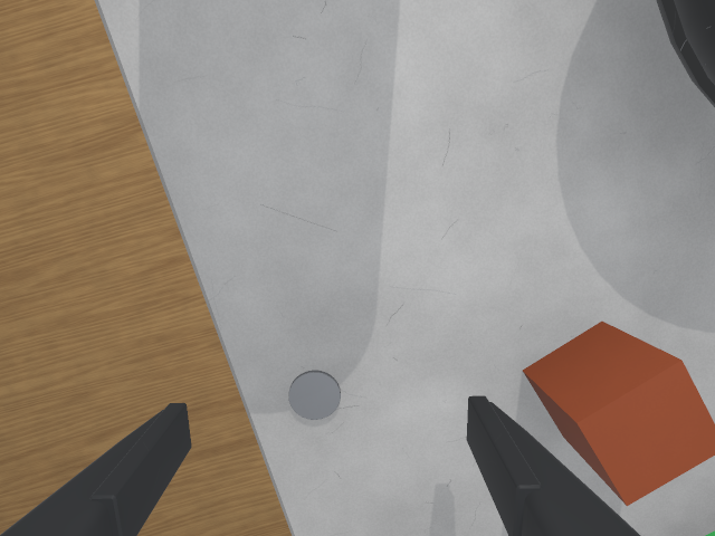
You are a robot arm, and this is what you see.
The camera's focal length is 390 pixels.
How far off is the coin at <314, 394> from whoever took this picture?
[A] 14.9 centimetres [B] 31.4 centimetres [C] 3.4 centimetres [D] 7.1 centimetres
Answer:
A
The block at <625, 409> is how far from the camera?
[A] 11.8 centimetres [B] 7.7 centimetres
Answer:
A
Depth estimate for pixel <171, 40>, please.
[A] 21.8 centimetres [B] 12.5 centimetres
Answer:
B
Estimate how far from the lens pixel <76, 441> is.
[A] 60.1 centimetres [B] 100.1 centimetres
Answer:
B
